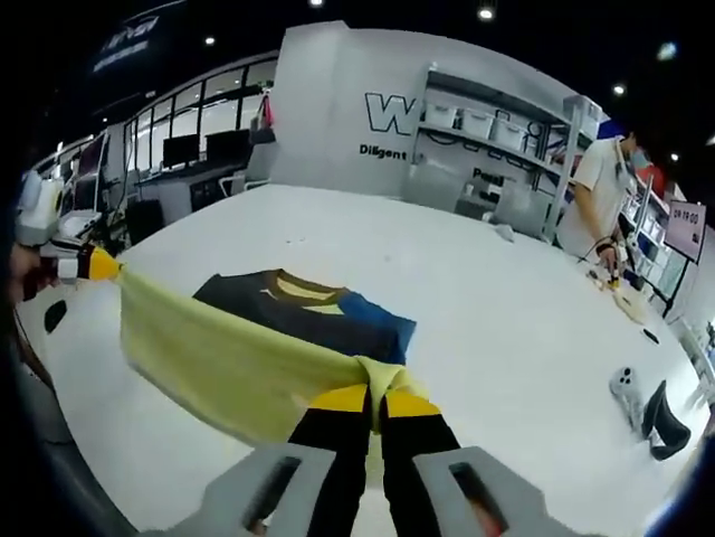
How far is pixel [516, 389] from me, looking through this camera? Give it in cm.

25

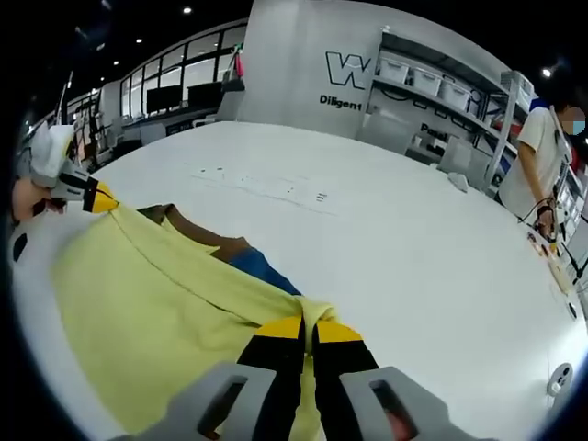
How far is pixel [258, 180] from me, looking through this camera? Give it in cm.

31

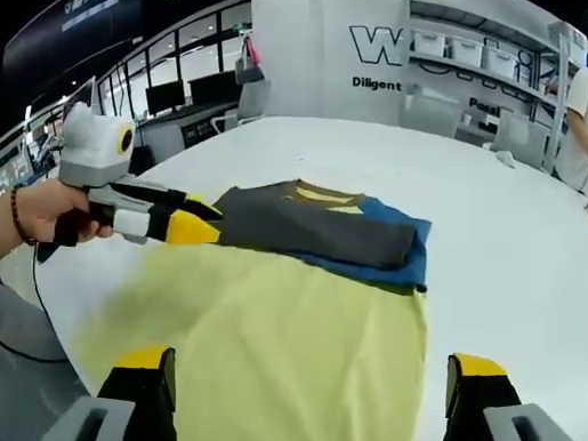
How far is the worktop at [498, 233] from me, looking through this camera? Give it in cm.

30

